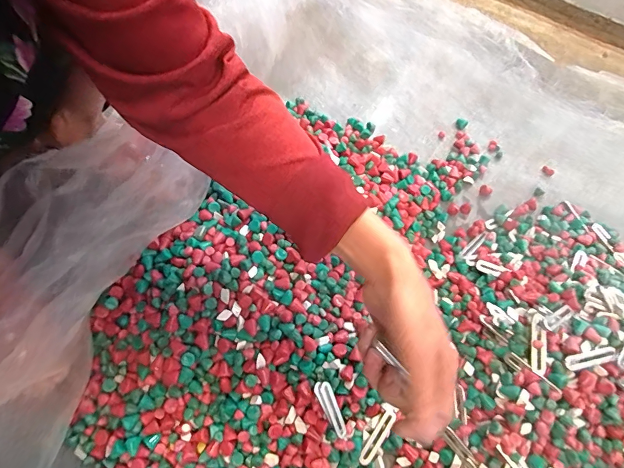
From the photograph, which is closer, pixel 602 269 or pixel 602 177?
pixel 602 269

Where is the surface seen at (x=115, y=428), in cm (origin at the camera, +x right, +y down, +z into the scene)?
(-19.6, 19.4, 40.4)

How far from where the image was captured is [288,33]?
1.941 ft

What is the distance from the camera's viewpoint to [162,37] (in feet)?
0.79

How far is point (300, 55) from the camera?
603 mm

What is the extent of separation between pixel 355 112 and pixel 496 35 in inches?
11.14

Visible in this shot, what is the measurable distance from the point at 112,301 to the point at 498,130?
572mm

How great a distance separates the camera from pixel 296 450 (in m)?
0.40

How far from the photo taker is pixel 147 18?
0.23 meters

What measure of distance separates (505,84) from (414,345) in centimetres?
52.6

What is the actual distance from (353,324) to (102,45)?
335 mm

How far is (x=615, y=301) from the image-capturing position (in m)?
0.43

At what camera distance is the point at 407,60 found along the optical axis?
0.63 m

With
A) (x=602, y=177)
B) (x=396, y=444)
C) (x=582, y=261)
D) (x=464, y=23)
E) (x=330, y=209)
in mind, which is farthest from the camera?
(x=464, y=23)

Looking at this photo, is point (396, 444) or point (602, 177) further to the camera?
point (602, 177)

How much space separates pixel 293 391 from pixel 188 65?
31.3 cm

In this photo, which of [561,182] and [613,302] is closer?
[613,302]

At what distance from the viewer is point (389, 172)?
0.55 metres

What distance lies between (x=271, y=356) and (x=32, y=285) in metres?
0.22

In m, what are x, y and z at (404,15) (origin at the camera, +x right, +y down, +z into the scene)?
(0.152, -0.357, 0.661)

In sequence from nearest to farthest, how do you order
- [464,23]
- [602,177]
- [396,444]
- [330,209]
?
1. [330,209]
2. [396,444]
3. [602,177]
4. [464,23]

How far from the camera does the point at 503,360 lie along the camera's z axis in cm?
42.3

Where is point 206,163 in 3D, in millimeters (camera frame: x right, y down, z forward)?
(-85, -57, 327)
